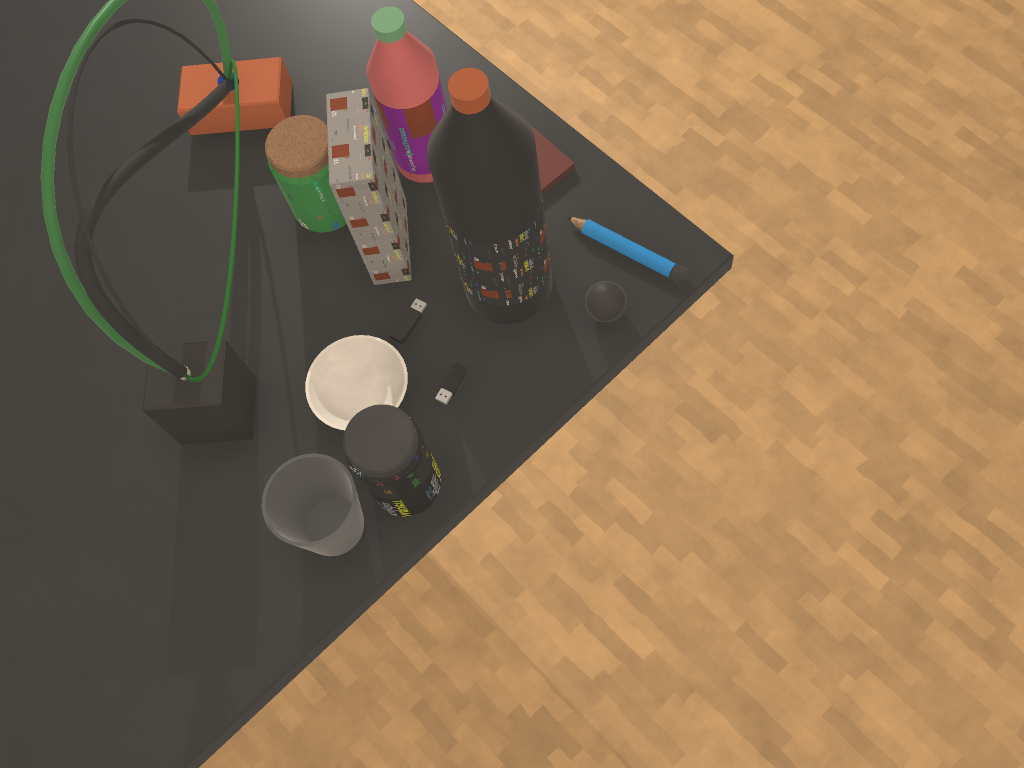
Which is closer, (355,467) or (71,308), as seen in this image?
(355,467)

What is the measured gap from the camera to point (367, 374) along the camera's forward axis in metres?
1.04

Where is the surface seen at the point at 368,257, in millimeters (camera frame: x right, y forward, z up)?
(-139, 1028, 123)

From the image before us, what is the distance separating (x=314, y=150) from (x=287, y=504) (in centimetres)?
33.7

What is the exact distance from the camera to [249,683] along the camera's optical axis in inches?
36.78

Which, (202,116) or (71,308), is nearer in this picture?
(202,116)

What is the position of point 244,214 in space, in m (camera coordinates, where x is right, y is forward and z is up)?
(-0.284, 1.128, 0.180)

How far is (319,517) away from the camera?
984 millimetres

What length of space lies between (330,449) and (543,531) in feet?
2.25

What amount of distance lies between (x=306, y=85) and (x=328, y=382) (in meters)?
0.37

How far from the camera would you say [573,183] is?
1.10 m

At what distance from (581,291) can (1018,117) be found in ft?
3.93

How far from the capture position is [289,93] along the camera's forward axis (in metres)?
1.17

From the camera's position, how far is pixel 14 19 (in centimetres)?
126.7

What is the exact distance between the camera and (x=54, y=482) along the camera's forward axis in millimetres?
1027

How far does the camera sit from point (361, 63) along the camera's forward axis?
3.911ft

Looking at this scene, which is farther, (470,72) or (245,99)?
(245,99)
